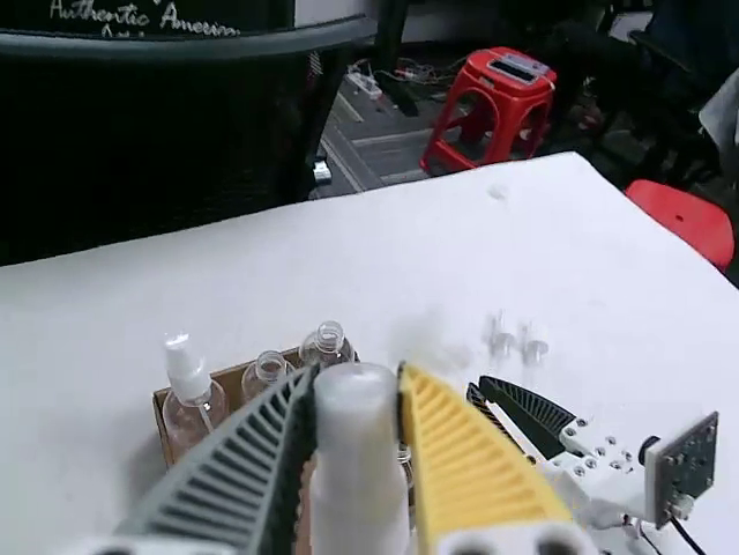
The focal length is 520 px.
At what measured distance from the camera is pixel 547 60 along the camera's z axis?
2.068 metres

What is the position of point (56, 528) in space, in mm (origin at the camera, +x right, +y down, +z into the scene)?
(-223, 177, 368)

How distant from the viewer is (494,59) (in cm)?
199.8

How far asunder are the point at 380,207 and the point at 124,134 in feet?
1.066

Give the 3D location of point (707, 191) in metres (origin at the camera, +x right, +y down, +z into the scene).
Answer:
(1.344, -0.349, 2.090)

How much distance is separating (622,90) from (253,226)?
1748 mm

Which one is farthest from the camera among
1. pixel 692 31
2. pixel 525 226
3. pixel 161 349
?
pixel 692 31

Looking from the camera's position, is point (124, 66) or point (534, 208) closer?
point (124, 66)

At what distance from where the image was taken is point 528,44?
2181 mm

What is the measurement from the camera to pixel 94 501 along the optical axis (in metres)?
0.385

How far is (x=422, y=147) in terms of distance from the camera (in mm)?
2376

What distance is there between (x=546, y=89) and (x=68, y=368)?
1.888 meters

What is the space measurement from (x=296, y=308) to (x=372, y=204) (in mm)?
208

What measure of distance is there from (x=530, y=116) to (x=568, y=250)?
5.155 feet

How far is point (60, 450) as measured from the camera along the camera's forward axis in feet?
1.332

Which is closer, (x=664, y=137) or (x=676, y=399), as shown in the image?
(x=676, y=399)

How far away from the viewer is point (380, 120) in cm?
247.7

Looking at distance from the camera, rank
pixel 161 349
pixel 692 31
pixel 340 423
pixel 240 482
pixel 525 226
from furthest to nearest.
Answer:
1. pixel 692 31
2. pixel 525 226
3. pixel 161 349
4. pixel 340 423
5. pixel 240 482

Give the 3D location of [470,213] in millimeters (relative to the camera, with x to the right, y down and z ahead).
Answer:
(136, -89, 710)

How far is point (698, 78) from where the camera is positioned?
1676mm

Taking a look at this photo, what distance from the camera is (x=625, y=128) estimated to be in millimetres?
2478

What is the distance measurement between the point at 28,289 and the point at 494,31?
109.27 inches

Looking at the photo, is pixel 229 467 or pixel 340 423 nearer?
pixel 229 467
